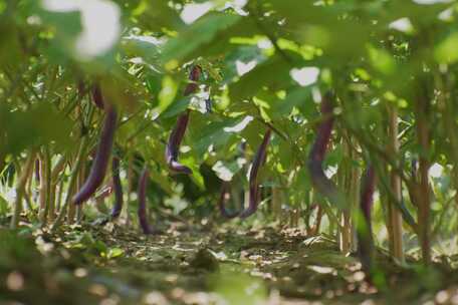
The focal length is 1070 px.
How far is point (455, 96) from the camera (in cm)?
222.9
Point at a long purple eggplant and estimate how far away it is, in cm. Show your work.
Pixel: (320, 155)
Endpoints: (323, 96), (330, 202)
Size in pixels = sqrt((330 - 323)**2 + (202 - 96)**2) = 106 px
Physical size ~ 22.7 cm
Distance from the camera = focal length * physical size / size in pixels = 1070 * 22.7 / 106 = 229.1 cm
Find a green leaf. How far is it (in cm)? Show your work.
Pixel: (197, 35)
Endpoints: (162, 56), (237, 15)
Size in pixels = sqrt((237 - 162)**2 + (56 - 15)**2) = 85 px
Physical size ~ 16.7 cm
Distance from the camera = focal length * physical size / size in pixels = 1070 * 16.7 / 85 = 210.2 cm
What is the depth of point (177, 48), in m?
2.08
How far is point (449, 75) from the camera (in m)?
2.21
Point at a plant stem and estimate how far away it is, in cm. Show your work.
Pixel: (423, 174)
Endpoints: (421, 81), (425, 264)
Size in pixels = sqrt((425 - 421)**2 + (264 - 81)**2) = 183 px
Physical size ~ 40.0 cm
Distance from the camera = focal length * physical size / size in pixels = 1070 * 40.0 / 183 = 233.9 cm
